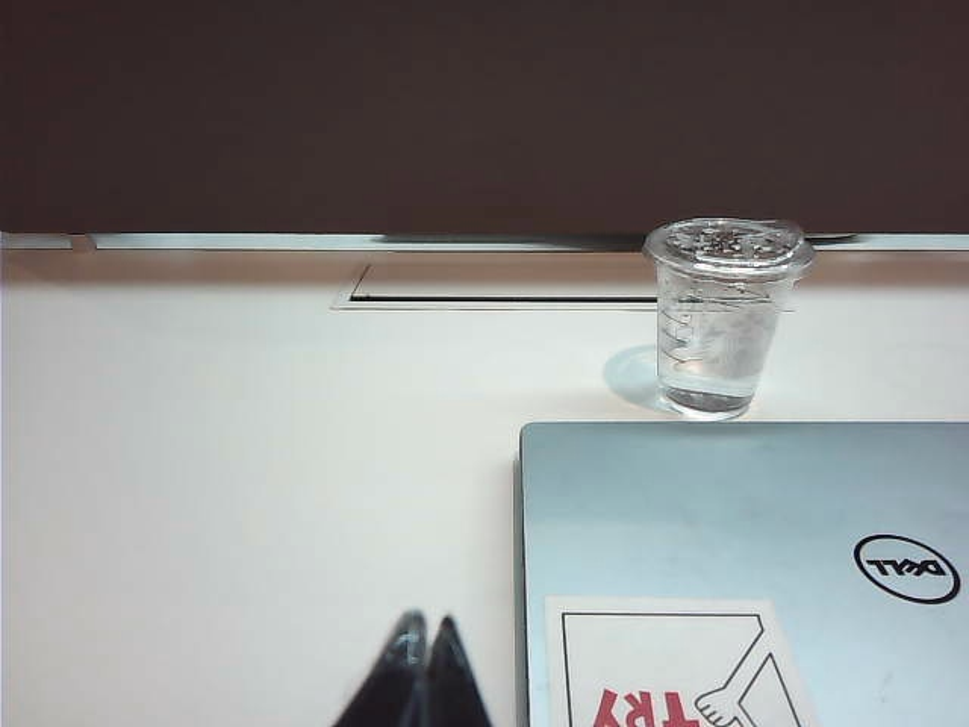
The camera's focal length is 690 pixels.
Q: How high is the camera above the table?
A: Approx. 0.236 m.
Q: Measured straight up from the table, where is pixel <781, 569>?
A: Approx. 0.018 m.
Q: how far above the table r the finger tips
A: Approx. 0.158 m.
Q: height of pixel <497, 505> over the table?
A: Approx. 0.000 m.
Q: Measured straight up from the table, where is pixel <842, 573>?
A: Approx. 0.018 m.
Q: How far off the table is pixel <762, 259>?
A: Approx. 0.106 m.
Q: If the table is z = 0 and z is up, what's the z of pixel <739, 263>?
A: Approx. 0.105 m.
